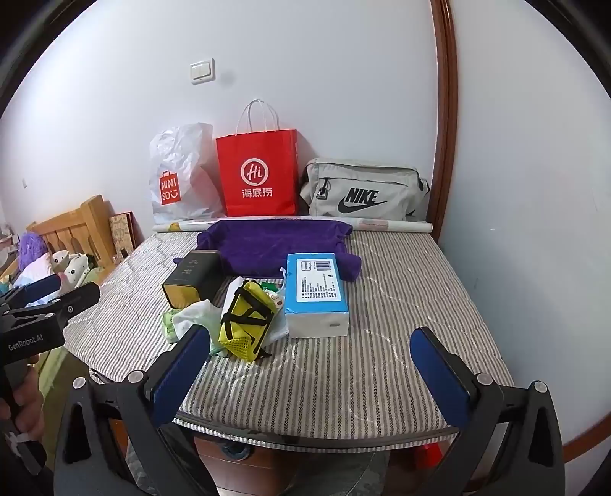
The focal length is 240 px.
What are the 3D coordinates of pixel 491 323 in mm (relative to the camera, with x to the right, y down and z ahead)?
(464, 165, 456)

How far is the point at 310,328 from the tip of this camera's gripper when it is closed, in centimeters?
20.7

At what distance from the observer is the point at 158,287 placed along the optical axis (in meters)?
0.444

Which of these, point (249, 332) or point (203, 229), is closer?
point (249, 332)

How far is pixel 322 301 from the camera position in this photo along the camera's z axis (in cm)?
32.8

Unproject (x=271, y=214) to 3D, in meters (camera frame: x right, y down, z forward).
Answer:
(-0.121, -0.137, 0.714)

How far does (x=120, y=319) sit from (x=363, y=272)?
1.728 feet

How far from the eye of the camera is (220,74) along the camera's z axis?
55.1 centimetres

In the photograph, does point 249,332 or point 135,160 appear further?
point 135,160

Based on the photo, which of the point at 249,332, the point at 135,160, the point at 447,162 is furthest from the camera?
the point at 135,160

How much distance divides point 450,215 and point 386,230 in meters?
0.286

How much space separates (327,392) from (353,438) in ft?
0.242

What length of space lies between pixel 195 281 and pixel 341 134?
0.609m

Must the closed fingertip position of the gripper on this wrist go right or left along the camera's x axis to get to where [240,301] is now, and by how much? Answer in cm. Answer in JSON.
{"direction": "left", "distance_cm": 9.7}

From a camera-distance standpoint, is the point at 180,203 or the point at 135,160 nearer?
the point at 180,203

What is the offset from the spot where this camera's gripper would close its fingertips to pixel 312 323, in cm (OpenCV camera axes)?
(0.1, 5.3, 19.2)

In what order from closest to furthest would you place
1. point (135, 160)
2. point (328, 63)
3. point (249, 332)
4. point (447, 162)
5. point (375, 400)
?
point (375, 400), point (249, 332), point (328, 63), point (447, 162), point (135, 160)

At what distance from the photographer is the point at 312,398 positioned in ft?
0.858

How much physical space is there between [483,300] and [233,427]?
2.097ft

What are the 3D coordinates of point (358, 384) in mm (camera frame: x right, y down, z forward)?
(63, 166, 275)

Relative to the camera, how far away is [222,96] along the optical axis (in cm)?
59.5

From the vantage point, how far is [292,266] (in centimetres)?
40.4

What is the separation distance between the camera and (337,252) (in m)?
0.494

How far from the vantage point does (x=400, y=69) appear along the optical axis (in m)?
0.528

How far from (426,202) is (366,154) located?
0.946 ft

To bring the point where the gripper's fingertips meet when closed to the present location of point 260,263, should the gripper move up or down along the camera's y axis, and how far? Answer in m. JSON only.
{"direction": "up", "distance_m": 0.029}

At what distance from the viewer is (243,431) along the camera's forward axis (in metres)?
0.237
